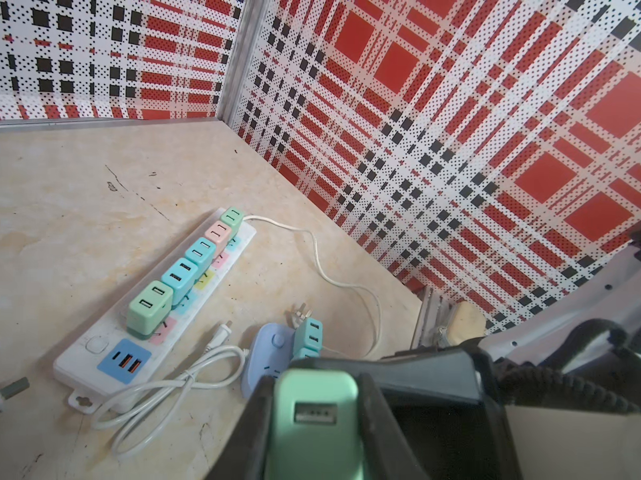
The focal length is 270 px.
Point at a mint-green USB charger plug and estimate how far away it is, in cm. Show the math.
Position in the image: (314, 442)
Opposite edges: (271, 424), (358, 424)
Size in the image = 358 − 271 = 87 px
True size ≈ 2.4 cm
Distance from the camera = focal length × true size ÷ size in the image = 270 × 2.4 ÷ 87 = 7.4 cm
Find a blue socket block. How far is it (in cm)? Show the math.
Position in the image: (127, 357)
Opposite edges: (111, 350), (138, 371)
Size in the image = √((138 − 111)² + (371 − 350)²) = 34 px
True size ≈ 3.4 cm
Distance from the camera = focal length × true size ÷ size in the image = 270 × 3.4 ÷ 34 = 27.0 cm
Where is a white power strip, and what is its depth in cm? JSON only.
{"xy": [77, 371], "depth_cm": 24.9}
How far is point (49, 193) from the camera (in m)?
0.38
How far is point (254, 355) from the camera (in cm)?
34.3
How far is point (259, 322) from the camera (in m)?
0.41
